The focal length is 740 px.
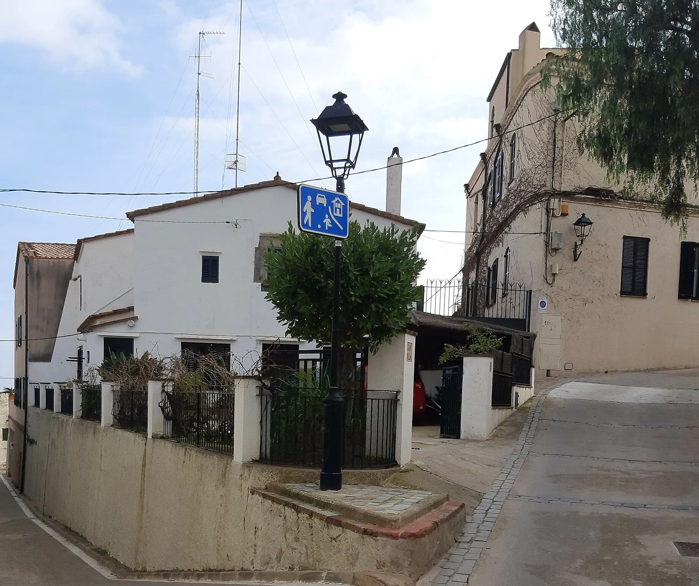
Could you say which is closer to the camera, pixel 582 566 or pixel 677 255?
pixel 582 566

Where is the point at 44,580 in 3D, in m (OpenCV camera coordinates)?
(-4.81, 4.53, 11.56)

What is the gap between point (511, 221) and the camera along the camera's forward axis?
23013 millimetres

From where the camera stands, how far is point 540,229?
2046cm

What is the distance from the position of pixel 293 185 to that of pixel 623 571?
57.0 feet

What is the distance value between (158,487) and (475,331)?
20.8ft

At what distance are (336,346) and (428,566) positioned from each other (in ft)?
7.86

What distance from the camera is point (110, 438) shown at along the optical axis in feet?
46.3

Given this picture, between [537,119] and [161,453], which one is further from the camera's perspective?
[537,119]

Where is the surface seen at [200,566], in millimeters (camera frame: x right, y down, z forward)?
(-1886, 3454, 9269)

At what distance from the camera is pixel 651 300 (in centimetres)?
2078

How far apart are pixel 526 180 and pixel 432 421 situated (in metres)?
8.52

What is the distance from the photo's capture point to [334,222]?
7890 millimetres

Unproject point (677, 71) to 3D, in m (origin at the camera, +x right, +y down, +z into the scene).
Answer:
(5.09, -3.44, 11.54)

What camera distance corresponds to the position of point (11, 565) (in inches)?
521

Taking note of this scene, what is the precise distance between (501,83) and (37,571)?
23295mm

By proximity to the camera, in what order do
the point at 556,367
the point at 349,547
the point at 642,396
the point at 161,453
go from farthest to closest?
1. the point at 556,367
2. the point at 642,396
3. the point at 161,453
4. the point at 349,547

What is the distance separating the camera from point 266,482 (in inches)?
332

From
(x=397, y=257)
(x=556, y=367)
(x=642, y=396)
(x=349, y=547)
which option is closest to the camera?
(x=349, y=547)

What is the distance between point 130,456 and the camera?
1285cm

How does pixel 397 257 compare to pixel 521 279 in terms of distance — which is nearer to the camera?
pixel 397 257

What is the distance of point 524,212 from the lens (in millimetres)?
21656

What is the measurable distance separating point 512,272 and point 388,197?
4.54 metres
